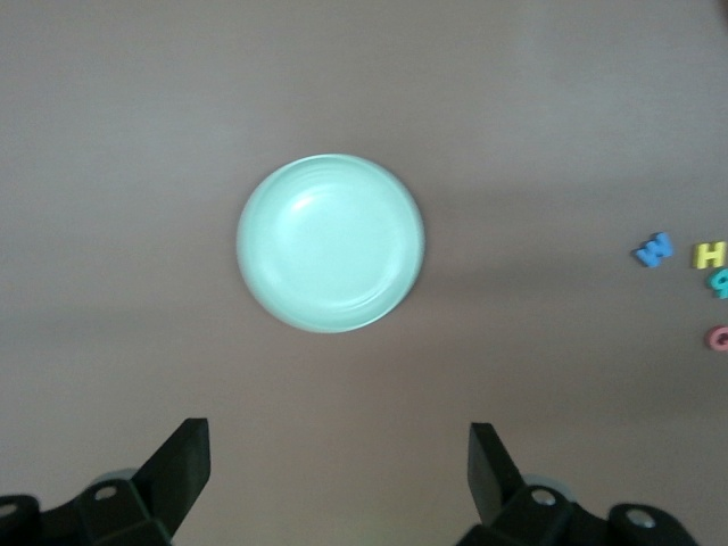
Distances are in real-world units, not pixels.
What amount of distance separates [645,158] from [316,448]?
1.761 ft

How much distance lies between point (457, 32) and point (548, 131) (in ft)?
0.49

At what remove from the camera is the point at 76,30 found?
0.45 meters

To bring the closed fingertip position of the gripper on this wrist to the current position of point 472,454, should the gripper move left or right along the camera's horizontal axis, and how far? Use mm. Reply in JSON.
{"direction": "right", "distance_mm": 45}

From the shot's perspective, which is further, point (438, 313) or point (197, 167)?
point (438, 313)

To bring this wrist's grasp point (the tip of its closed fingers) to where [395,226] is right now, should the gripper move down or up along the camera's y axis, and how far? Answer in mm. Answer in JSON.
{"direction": "up", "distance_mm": 121}

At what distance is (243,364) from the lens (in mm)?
541

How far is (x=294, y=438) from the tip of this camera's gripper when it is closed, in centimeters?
43.7

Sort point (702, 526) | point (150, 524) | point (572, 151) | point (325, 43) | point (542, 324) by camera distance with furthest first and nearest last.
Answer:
1. point (702, 526)
2. point (542, 324)
3. point (572, 151)
4. point (325, 43)
5. point (150, 524)

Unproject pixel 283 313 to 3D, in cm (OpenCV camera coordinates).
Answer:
(-9.6, 4.1, 50.6)

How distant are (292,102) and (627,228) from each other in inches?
16.49

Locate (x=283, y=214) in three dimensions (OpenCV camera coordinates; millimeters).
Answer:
(-94, -72, 498)

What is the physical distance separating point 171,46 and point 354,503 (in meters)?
0.59

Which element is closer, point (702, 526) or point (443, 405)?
point (443, 405)

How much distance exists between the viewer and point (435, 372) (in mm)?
557

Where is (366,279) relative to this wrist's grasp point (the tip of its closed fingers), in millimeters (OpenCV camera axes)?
(10, -61, 354)

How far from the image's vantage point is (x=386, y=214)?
0.50 m

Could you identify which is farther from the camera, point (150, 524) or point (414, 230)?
point (414, 230)

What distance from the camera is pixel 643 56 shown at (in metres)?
0.48

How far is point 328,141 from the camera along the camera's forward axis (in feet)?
1.59

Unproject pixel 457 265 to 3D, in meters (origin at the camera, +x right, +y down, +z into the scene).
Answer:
(0.108, -0.015, 0.527)

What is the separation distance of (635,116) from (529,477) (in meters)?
0.47

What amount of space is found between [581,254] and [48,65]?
2.053 feet

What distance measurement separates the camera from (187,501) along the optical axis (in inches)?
5.25

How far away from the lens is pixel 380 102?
48.0 cm

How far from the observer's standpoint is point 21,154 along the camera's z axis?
1.545ft

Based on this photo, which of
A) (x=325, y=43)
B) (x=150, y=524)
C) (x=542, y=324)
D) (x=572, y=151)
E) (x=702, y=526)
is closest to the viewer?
(x=150, y=524)
